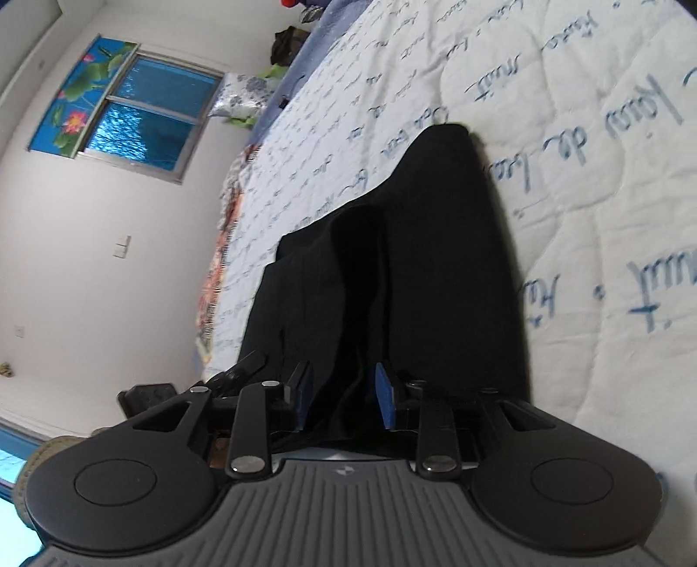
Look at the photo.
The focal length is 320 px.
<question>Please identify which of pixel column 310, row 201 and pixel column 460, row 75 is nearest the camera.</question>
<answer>Pixel column 460, row 75</answer>
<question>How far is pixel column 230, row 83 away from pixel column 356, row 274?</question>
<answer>275.5 cm</answer>
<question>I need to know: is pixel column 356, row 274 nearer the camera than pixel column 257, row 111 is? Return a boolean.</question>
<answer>True</answer>
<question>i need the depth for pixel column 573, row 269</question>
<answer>9.2 cm</answer>
